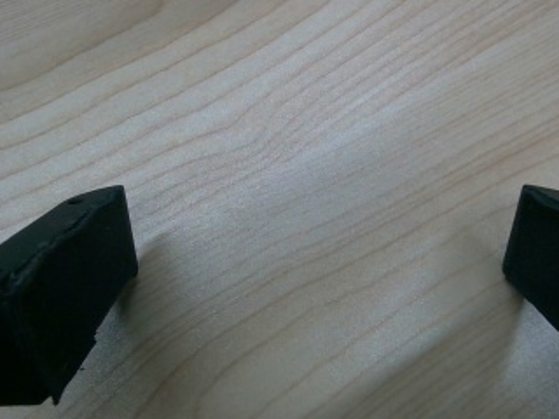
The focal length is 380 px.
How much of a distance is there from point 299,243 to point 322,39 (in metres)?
0.072

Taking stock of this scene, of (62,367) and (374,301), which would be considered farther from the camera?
(374,301)

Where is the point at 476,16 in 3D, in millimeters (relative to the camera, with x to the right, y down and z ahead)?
(69, -68, 130)

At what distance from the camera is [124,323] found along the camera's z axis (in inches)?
3.70

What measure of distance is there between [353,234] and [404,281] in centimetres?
1.8

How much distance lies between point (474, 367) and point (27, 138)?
13.7cm

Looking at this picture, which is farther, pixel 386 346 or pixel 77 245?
pixel 386 346

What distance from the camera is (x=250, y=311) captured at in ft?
0.310

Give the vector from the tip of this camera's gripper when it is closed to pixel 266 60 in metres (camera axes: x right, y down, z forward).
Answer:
(-0.018, -0.051, 0.013)

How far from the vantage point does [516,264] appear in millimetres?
83

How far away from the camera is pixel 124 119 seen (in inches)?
4.57

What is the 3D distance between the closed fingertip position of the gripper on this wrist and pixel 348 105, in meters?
0.036

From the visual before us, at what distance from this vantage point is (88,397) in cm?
8.8

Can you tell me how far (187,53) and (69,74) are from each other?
0.038 m

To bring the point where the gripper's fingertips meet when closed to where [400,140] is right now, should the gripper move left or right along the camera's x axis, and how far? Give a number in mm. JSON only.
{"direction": "right", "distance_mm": 22}

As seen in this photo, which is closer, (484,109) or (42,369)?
(42,369)

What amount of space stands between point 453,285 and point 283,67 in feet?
0.273

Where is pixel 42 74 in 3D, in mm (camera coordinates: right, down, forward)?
(-75, -43, 123)

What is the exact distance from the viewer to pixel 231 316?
0.094 metres

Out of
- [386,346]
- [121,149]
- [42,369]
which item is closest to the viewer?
[42,369]

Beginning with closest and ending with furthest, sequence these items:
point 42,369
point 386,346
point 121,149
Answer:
1. point 42,369
2. point 386,346
3. point 121,149

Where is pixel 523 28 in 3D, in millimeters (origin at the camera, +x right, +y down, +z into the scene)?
(85, -63, 128)

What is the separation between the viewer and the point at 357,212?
0.104 meters

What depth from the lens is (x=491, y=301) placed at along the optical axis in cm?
9.4

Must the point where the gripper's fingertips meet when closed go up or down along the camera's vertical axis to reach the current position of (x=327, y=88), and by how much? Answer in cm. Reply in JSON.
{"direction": "up", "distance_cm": 4.0}

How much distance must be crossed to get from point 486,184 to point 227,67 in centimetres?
8.7

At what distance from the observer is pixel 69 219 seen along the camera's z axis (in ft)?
0.231
